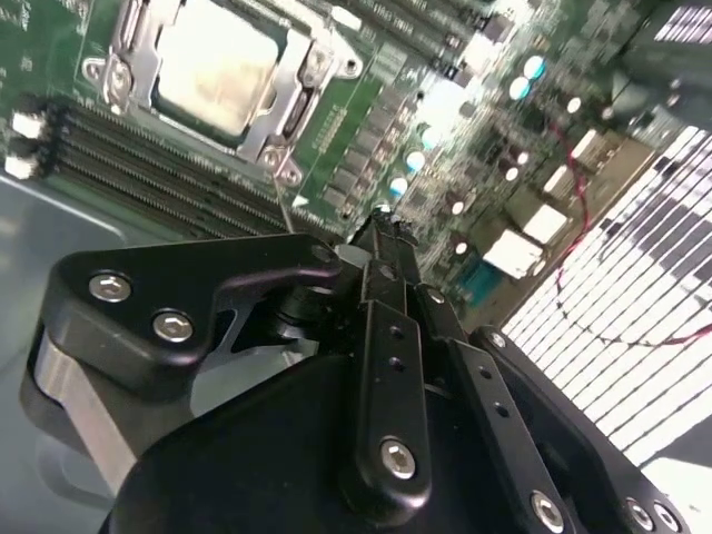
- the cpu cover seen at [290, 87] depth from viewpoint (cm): 18.4
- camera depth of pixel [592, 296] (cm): 25.4
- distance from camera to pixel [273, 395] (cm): 7.2
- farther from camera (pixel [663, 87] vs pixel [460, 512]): pixel [663, 87]
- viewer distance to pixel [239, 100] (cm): 18.5
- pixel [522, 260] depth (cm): 19.9
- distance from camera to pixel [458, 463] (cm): 7.5
